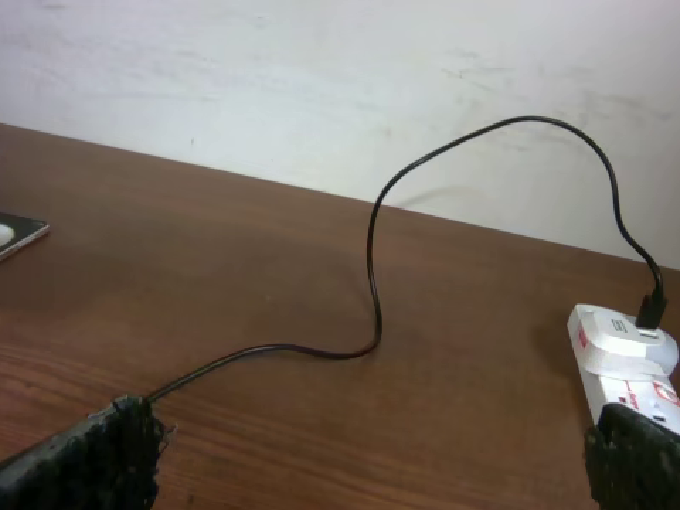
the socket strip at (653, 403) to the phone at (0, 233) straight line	22.3 inches
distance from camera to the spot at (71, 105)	26.7 inches
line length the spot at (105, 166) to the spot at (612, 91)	25.3 inches
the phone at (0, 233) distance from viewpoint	17.5 inches
